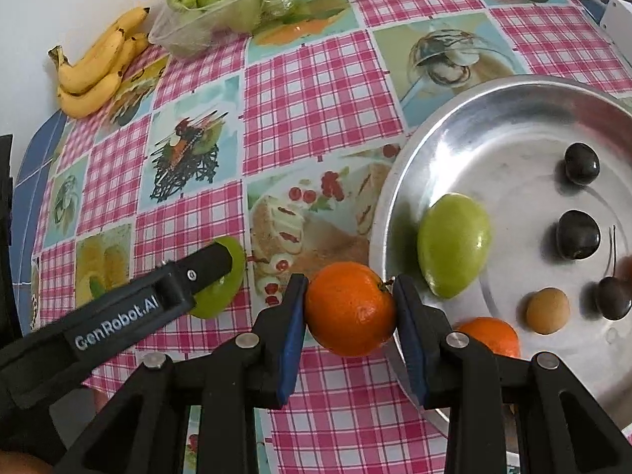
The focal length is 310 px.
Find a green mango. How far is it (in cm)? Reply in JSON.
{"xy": [455, 246], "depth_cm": 14.1}
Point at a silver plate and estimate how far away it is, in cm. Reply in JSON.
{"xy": [490, 120], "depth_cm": 17.7}
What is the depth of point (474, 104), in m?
0.17
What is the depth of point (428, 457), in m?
0.13
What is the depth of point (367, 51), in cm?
24.0
